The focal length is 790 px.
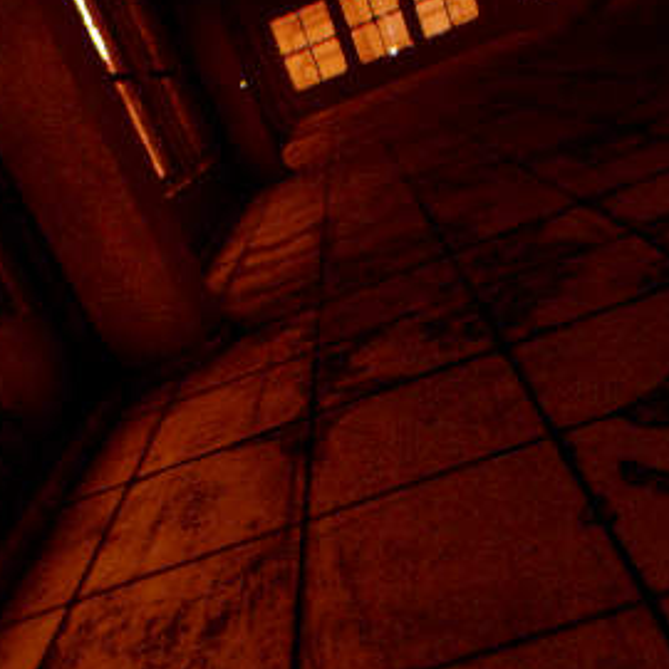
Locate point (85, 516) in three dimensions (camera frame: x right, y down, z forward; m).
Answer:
(-0.68, 0.51, 2.17)

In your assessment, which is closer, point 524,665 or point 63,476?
point 524,665

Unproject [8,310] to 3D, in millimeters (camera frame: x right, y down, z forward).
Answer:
(-1129, -63, 2864)

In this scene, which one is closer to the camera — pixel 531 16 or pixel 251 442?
pixel 251 442

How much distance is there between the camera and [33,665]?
1564mm

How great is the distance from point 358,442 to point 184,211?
12.9ft

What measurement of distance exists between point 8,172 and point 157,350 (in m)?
0.80

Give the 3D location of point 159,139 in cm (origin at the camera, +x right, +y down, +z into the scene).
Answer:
(-125, -137, 606)

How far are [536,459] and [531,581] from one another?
1.21ft

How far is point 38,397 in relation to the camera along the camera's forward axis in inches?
106

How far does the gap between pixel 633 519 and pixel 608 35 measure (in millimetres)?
8900

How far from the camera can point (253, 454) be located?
2.11 meters

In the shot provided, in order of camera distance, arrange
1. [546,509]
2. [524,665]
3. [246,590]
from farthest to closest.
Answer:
[246,590] → [546,509] → [524,665]

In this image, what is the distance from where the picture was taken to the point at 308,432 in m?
2.11

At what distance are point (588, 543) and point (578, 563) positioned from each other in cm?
5

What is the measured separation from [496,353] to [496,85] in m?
7.18

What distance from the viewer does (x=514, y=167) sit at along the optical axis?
170 inches

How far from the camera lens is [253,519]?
5.83 ft

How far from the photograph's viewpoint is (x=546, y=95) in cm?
647

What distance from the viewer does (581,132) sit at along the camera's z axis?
14.8 ft

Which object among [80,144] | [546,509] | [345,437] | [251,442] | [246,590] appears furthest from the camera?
[80,144]

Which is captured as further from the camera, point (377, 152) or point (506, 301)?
point (377, 152)

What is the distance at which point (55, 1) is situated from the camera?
291 cm
